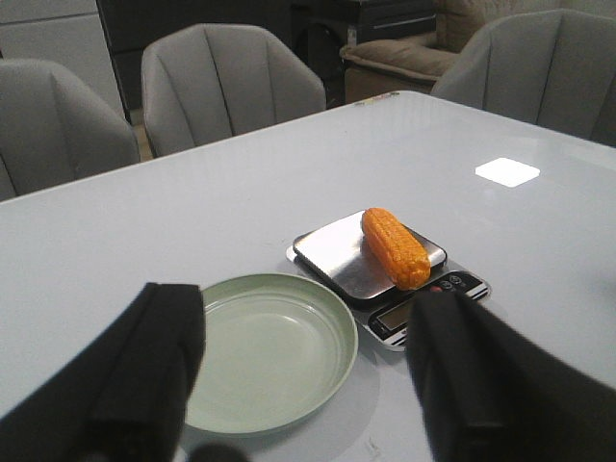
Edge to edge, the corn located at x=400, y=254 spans 4.3 cm.
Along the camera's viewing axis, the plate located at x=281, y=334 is 47.6 cm out.
